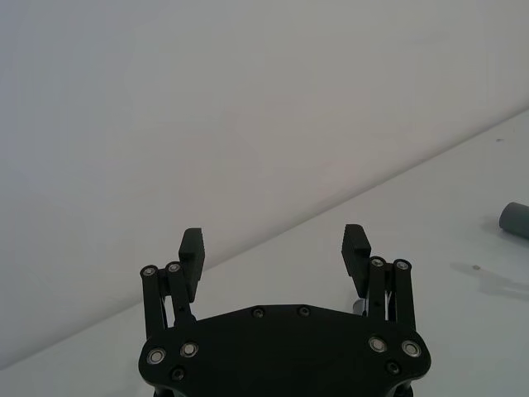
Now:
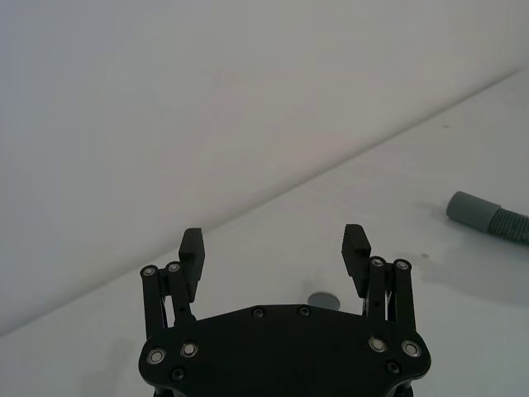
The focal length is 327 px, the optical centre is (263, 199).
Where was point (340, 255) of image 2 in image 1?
hidden
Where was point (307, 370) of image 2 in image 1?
on the gripper
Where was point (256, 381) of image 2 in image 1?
on the gripper
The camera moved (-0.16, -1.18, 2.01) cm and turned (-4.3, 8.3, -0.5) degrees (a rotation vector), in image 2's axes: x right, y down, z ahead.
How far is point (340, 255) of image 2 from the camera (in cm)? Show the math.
Match in image 1: hidden, so can't triangulate
Depth ~ 29.4 cm
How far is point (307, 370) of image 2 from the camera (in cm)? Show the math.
Match in image 1: it moves with the camera, so can't triangulate
Depth ~ 9.1 cm
